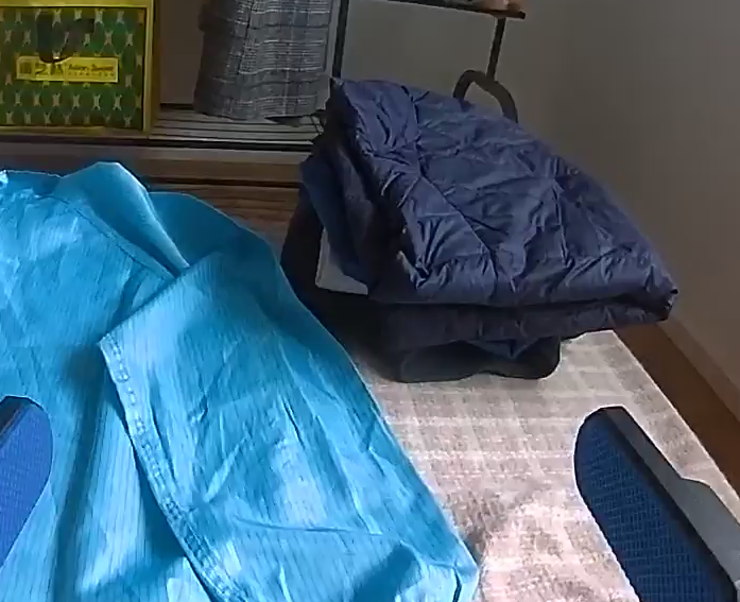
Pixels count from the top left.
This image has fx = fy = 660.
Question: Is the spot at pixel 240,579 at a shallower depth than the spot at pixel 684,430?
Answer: yes

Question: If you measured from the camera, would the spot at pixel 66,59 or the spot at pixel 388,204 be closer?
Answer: the spot at pixel 388,204

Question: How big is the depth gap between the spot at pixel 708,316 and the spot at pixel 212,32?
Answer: 17.9 cm

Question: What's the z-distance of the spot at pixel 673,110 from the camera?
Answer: 125.9 cm

